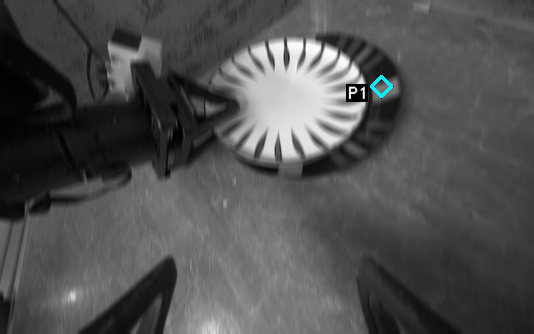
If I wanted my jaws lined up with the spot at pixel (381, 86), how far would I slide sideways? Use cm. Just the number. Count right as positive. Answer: 14.1
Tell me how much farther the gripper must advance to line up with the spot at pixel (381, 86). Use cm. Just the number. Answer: 17.1
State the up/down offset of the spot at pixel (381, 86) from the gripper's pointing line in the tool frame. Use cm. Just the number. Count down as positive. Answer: -6.3
